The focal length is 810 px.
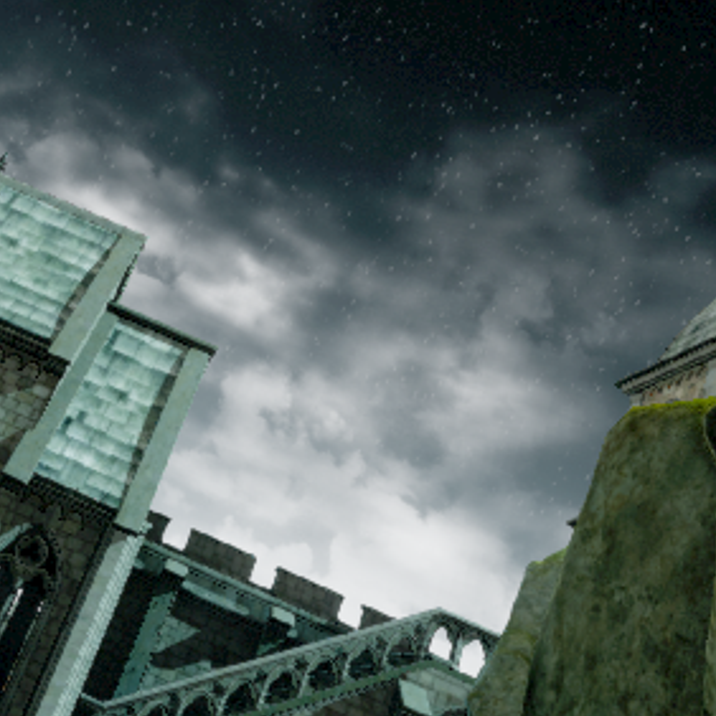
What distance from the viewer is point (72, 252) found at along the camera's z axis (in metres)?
23.3

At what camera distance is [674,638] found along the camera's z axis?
4.68 metres

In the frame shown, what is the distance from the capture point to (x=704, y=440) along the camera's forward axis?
4989 millimetres

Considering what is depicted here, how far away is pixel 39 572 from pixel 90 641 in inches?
80.8

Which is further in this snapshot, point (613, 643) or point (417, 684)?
point (417, 684)

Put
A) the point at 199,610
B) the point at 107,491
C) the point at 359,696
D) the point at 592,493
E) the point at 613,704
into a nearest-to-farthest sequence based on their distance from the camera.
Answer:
the point at 613,704, the point at 592,493, the point at 107,491, the point at 359,696, the point at 199,610

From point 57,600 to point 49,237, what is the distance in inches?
420

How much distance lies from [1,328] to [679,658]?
19319 mm

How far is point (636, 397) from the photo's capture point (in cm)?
3396

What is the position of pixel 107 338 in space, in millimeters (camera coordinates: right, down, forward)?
(-7670, -597, 23526)

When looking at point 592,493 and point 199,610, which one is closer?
point 592,493

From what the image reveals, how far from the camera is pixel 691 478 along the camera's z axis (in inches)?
195

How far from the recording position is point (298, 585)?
28.2 meters

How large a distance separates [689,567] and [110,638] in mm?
20633

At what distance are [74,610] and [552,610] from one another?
644 inches

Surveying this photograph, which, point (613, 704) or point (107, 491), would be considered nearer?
point (613, 704)

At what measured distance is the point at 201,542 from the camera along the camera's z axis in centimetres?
2745

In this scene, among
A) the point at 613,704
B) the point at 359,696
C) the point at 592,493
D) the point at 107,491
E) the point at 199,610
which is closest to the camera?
the point at 613,704

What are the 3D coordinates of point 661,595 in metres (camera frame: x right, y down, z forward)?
(1.49, 1.21, 4.85)

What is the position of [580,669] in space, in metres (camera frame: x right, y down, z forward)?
(1.16, 1.74, 5.19)

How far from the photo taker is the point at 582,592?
5.39 metres

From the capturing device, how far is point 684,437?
513 cm

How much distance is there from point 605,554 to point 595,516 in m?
0.28
